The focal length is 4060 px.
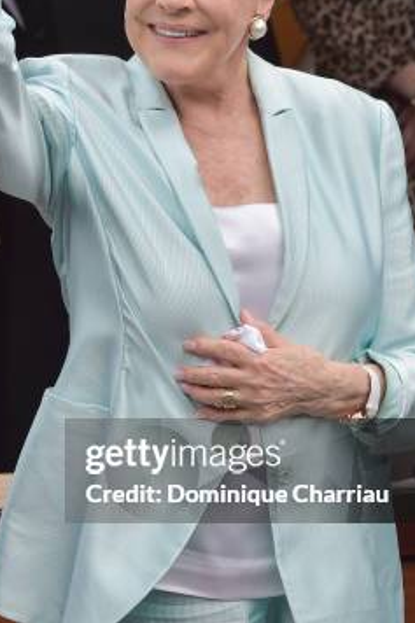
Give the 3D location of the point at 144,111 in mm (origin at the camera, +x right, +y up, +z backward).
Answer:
(-73, 232, -4686)

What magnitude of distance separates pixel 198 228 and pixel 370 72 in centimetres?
299

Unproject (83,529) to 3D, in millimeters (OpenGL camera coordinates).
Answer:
(-142, -248, -4621)

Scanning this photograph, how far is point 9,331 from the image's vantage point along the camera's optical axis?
312 inches

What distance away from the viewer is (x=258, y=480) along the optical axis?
4.65 metres

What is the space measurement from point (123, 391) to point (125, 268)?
0.46 feet

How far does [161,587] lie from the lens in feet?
14.9

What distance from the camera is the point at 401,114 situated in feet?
25.0

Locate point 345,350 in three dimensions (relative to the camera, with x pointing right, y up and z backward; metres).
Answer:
(0.16, -0.05, -4.74)

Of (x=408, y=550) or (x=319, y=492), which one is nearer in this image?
(x=319, y=492)

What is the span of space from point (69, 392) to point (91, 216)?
205mm

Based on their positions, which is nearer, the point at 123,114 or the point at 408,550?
the point at 123,114

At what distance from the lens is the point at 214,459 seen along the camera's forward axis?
4646mm

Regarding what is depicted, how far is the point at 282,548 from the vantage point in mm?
4554

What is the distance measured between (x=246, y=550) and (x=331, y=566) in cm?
11

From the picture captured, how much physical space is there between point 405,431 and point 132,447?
0.36 meters

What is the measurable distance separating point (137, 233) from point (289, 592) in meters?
0.44

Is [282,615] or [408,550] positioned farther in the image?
[408,550]

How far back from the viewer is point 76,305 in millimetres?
4666

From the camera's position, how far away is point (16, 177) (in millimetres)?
4520

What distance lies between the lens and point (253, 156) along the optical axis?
477 cm
